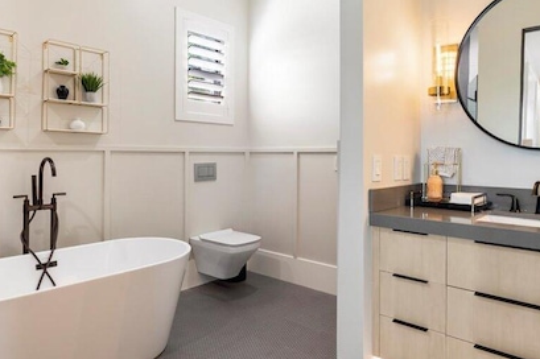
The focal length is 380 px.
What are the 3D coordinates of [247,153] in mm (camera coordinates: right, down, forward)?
(-230, -288, 4049)

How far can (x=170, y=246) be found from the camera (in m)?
2.84

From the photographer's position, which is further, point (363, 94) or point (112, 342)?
point (112, 342)

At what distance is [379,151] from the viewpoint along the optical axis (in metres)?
1.88

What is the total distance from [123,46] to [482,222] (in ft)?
9.41

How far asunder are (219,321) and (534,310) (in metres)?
2.09

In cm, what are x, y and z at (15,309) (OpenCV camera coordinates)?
(-111, 56, 180)

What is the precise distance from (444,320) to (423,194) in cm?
74

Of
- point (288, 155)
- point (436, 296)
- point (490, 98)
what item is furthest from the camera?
point (288, 155)

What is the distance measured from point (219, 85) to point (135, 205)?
1398 millimetres

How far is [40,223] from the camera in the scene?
2772mm

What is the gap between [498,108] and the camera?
6.40 ft

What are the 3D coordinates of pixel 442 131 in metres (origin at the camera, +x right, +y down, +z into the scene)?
(1.02, -0.29, 2.14)

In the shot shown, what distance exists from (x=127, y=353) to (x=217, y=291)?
130 cm

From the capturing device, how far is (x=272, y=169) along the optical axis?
3.83 metres

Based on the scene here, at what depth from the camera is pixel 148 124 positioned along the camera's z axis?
10.8ft

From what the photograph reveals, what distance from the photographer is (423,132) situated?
2.22m

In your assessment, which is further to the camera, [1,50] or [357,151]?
[1,50]

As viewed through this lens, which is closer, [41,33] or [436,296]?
[436,296]

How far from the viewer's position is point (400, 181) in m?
2.05

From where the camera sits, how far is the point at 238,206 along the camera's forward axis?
3.98 m

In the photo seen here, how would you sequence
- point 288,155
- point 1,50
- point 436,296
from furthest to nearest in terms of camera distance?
point 288,155, point 1,50, point 436,296

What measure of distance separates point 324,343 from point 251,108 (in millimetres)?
2390
